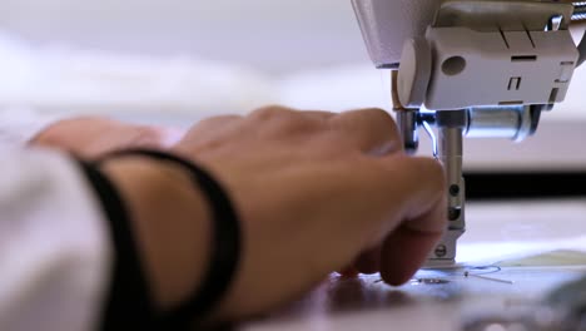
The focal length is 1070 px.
Q1. Could you tell me how long the white plastic machine housing is in the real world?
A1. about 75 mm

Q2. I want to know how far the white plastic machine housing is from the camera.
A2. about 450 mm

